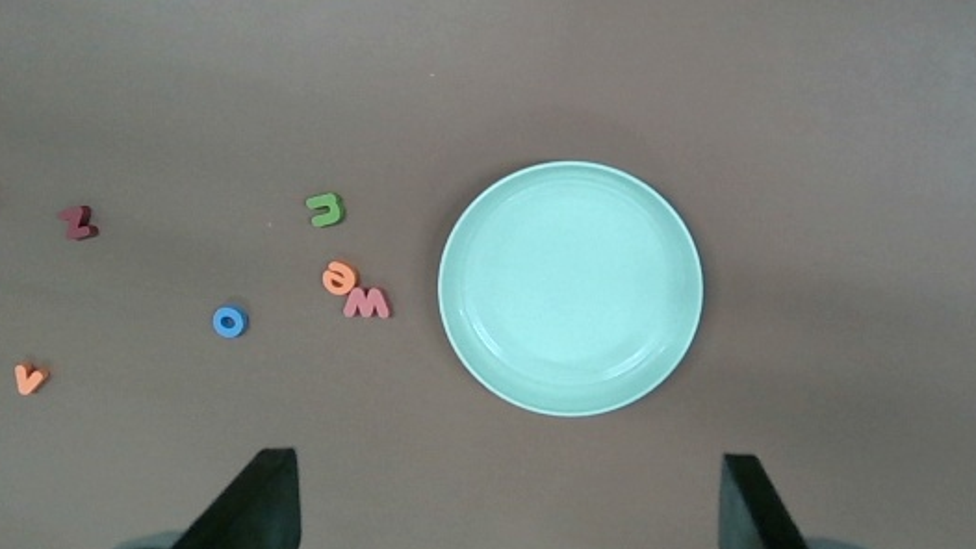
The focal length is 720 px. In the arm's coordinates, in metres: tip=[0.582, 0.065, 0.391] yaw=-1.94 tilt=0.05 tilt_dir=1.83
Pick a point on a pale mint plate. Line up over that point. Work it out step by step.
Pale mint plate: pixel (568, 271)
Where the gripper would land: (563, 213)
Error right in the image ≈ 0.004 m
Error up in the image ≈ -0.046 m
Image right, in the arm's axes = (cos(yaw), sin(yaw)) = (cos(-1.94), sin(-1.94)) = (-0.361, -0.933)
Image up, in the arm's axes = (-sin(yaw), cos(yaw)) = (0.933, -0.361)
Move = error right × image right + error up × image up = 0.004 × (-0.361, -0.933) + (-0.046) × (0.933, -0.361) = (-0.044, 0.013) m
Goal = tip + move = (0.582, 0.065) + (-0.044, 0.013) = (0.538, 0.078) m
Length of the move = √((-0.044)² + 0.013²) = 0.046 m
Already lined up (within 0.02 m)? 0.046 ≥ 0.02, so no
